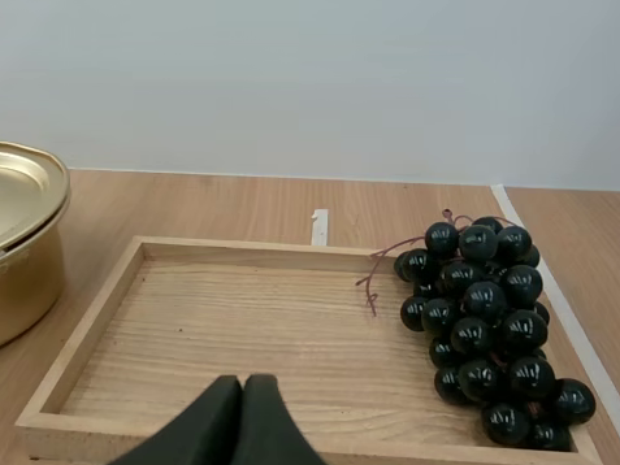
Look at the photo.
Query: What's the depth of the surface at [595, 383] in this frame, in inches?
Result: 11.0
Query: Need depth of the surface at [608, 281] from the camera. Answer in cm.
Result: 35.9
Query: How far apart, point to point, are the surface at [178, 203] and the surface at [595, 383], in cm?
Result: 34.0
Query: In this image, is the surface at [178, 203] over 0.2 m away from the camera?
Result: yes
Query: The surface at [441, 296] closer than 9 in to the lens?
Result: no
